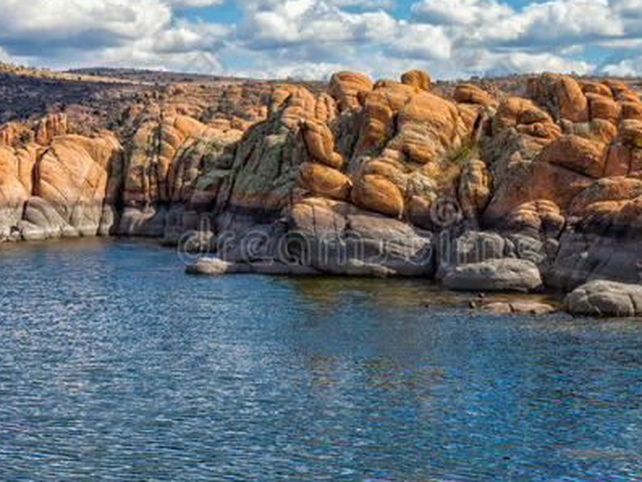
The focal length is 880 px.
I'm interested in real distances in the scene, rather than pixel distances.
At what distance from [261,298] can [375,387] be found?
23285 millimetres

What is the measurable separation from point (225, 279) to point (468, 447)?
40414 millimetres

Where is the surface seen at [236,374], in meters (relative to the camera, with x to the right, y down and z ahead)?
(-3.87, 6.16, 41.15)

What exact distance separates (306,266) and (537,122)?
24320 millimetres

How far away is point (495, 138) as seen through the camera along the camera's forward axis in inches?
3076

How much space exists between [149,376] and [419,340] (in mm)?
14919

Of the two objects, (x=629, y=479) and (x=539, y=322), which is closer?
(x=629, y=479)

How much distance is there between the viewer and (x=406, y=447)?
31.2 meters

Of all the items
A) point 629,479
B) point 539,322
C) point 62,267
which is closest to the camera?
point 629,479

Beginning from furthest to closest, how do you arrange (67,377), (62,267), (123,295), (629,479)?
(62,267) > (123,295) > (67,377) > (629,479)

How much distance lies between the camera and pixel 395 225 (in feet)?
236

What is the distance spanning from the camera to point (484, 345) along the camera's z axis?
4587 centimetres

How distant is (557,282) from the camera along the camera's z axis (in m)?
62.0

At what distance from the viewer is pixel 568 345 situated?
149 ft

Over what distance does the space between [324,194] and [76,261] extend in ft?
76.1

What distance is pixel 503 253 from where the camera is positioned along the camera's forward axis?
65700mm

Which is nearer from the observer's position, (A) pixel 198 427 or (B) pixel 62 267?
(A) pixel 198 427

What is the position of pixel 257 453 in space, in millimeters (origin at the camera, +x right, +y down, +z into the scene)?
(-2166, 7344, 30745)

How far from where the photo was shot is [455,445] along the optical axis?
31.3 m

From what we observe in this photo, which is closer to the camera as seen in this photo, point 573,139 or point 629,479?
point 629,479

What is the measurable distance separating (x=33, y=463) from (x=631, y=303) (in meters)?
36.2

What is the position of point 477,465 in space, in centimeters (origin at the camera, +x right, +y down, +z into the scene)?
(526, 751, 2945)

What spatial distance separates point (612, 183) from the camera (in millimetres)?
64474
